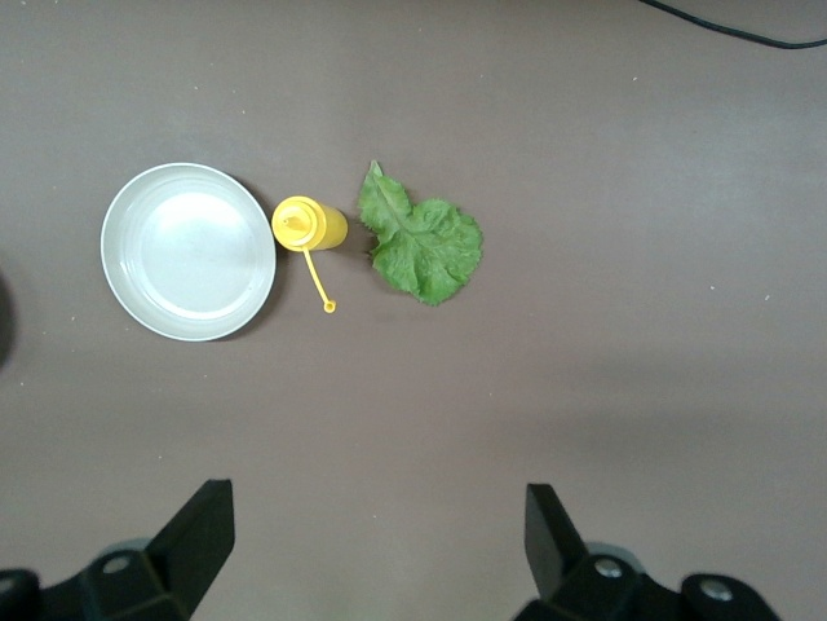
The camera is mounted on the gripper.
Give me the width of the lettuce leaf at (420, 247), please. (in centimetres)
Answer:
About 10.2 cm.
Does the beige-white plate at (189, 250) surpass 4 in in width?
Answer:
Yep.
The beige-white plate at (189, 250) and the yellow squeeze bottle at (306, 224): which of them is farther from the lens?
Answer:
The beige-white plate is farther.
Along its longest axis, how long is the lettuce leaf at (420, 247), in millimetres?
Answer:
I'd put the lettuce leaf at (420, 247) at 144 mm.
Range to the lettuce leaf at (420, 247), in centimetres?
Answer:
56.1 cm from the camera.
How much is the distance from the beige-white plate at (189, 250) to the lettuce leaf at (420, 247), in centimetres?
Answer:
My estimate is 26.7 cm.
